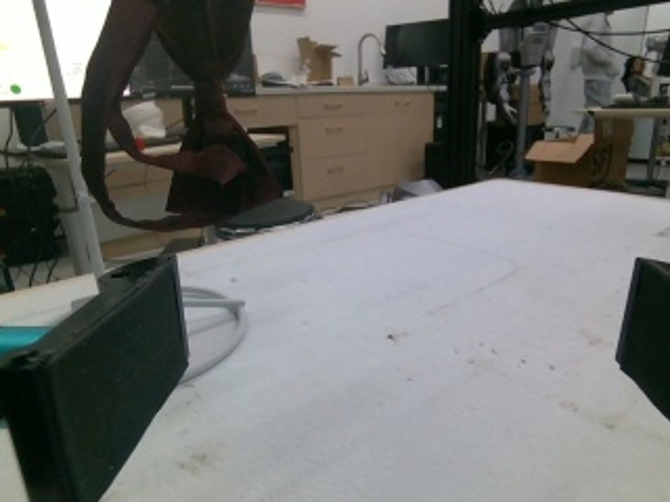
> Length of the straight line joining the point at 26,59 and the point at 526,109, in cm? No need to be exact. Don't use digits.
Two hundred ninety-seven centimetres.
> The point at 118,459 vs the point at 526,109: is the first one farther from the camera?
Nope.
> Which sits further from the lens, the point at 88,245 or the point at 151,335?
The point at 88,245.
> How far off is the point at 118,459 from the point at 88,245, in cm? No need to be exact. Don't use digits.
Twenty-three centimetres.
